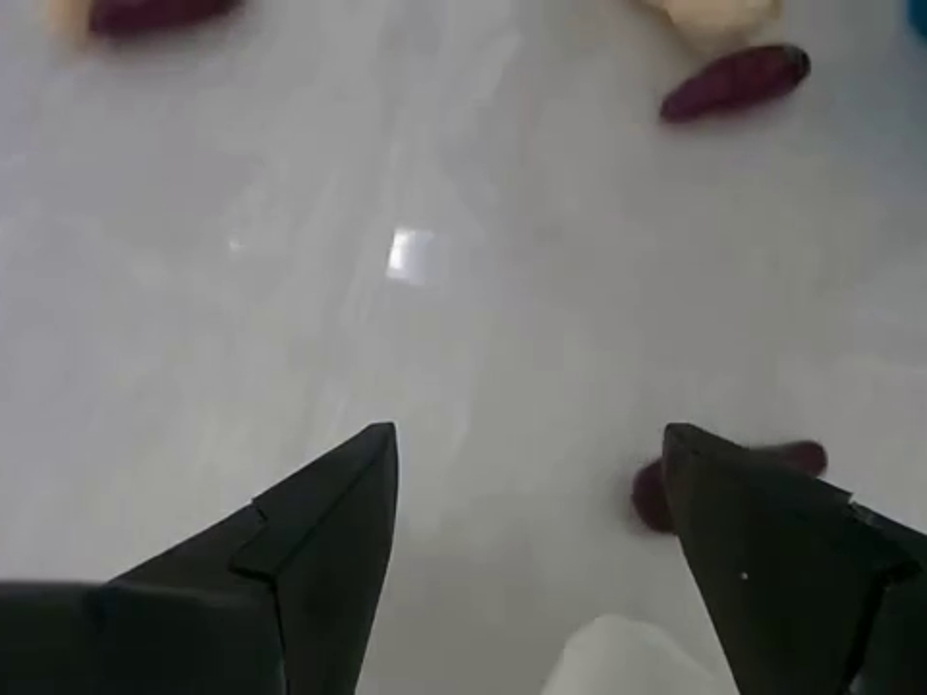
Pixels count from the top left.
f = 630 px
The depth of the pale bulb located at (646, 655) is 168 millimetres.
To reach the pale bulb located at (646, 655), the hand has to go right.
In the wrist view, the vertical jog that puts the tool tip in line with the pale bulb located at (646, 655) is 78 millimetres down.
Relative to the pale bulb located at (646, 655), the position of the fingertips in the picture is higher.
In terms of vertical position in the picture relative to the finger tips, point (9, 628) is further down.
